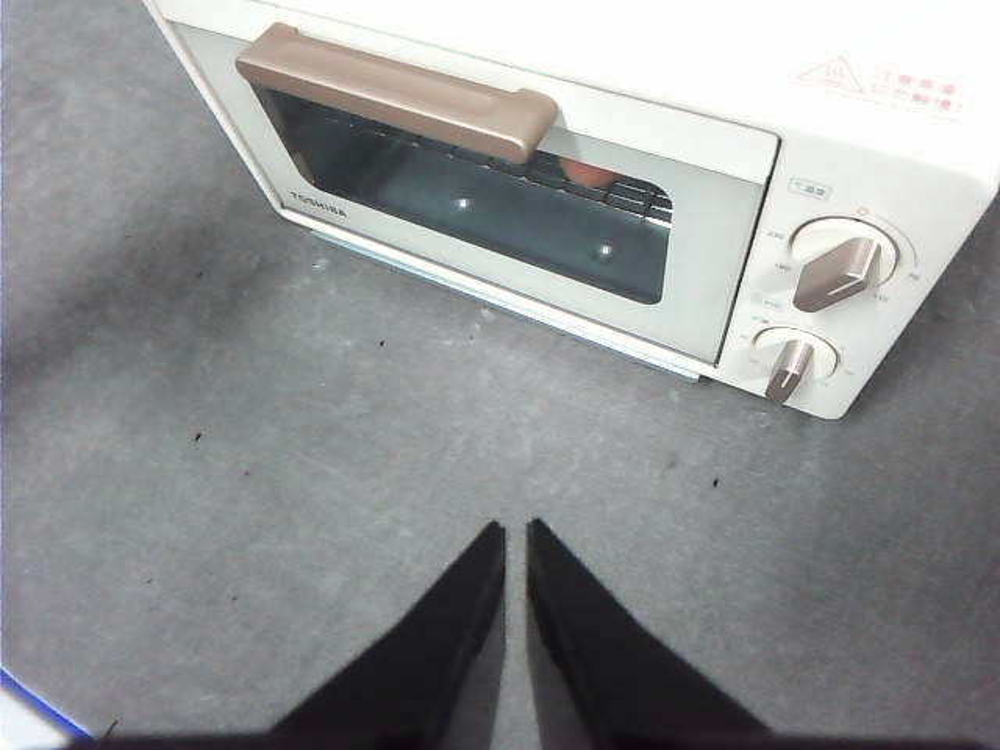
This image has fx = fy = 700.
Exceeds 1cm in width: the beige handle at x=399, y=96?
yes

The beige handle at x=399, y=96 — depth?
Looks like 26.8cm.

